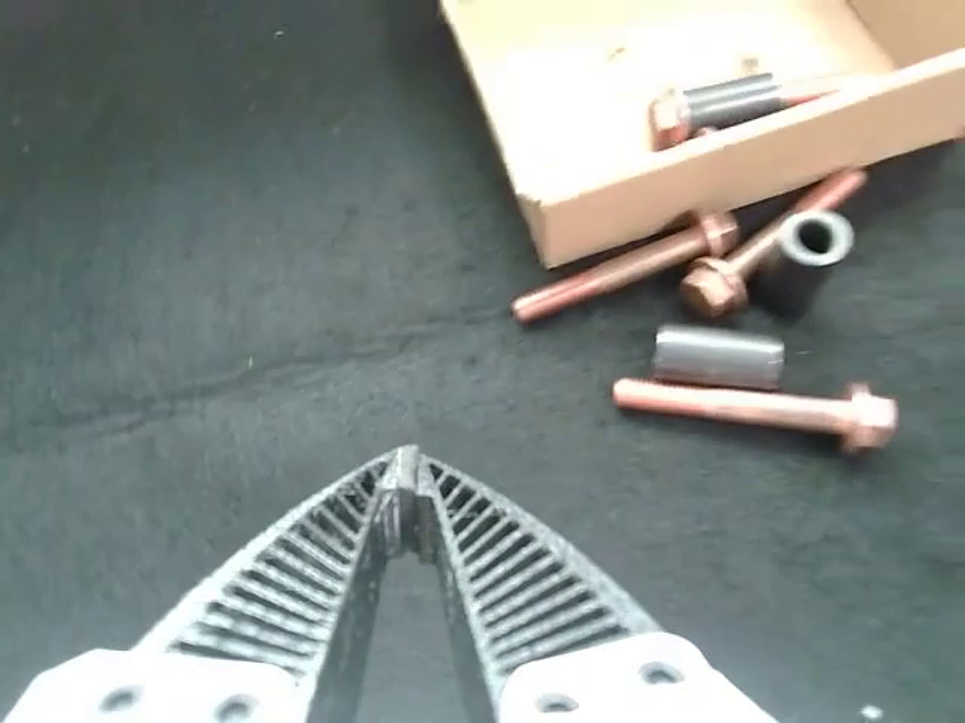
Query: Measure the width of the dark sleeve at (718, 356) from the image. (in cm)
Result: 1.7 cm
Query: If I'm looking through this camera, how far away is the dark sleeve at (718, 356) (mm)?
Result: 196 mm
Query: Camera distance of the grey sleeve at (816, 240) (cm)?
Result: 19.8 cm
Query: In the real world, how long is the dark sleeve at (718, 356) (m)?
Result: 0.036 m
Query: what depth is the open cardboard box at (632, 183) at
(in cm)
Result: 20.3 cm
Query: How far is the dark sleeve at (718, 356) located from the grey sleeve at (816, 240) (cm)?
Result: 4.4 cm
